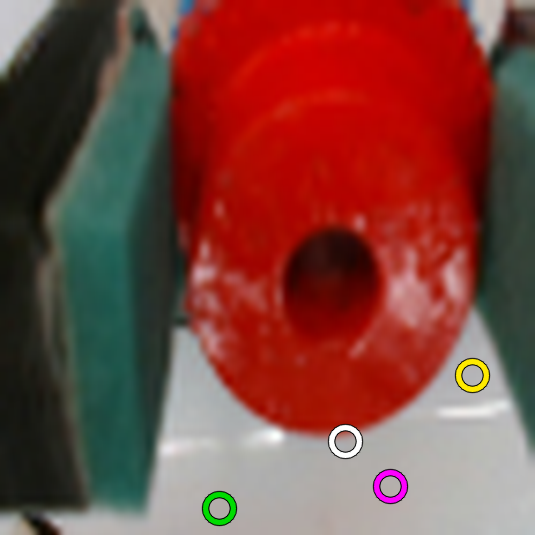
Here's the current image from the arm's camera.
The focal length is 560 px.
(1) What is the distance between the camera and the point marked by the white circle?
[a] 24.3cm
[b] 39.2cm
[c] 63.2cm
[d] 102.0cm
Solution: [b] 39.2cm
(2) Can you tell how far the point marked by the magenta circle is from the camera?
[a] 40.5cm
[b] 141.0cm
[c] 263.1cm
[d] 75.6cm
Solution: [a] 40.5cm
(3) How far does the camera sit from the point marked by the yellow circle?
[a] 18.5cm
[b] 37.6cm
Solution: [b] 37.6cm
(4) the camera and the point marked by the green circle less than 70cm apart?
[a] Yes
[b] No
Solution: [a] Yes
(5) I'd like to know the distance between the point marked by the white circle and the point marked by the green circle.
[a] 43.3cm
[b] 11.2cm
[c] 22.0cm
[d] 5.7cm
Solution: [b] 11.2cm
